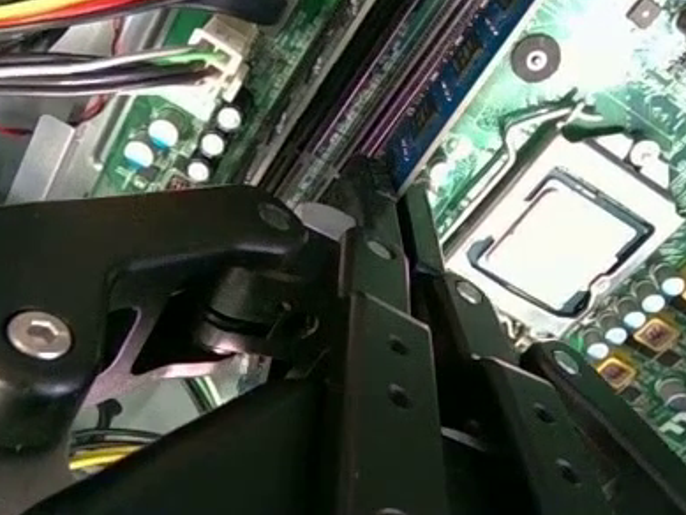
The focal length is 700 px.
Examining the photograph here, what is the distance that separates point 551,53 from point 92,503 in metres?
0.147

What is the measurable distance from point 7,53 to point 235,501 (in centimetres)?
9.7

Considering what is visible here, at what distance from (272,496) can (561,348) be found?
7.7 cm

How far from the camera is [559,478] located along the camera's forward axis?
87 mm

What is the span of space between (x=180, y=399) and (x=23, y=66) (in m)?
0.159

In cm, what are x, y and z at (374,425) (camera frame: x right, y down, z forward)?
(0.4, 1.9, 8.0)

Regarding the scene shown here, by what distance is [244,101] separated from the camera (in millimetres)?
176

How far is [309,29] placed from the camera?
0.168 meters

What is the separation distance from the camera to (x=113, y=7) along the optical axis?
0.120m

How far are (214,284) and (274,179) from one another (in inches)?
3.12

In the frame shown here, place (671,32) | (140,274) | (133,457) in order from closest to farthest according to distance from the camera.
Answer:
(133,457)
(140,274)
(671,32)

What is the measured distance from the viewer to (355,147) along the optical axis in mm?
181

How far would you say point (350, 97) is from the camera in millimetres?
174

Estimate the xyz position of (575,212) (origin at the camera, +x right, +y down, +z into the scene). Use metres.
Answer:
(0.062, -0.012, 0.188)

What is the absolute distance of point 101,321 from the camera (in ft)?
0.260

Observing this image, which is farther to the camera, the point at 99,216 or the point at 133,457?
the point at 99,216

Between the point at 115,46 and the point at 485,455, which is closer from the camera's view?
the point at 485,455

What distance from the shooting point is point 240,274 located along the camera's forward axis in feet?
0.366

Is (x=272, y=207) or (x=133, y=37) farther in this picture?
(x=133, y=37)

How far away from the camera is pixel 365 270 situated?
124 millimetres

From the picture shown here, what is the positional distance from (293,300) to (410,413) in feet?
0.124

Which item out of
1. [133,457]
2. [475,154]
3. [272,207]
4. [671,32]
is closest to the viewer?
[133,457]

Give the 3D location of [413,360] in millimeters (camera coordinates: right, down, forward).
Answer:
(10, 14, 97)
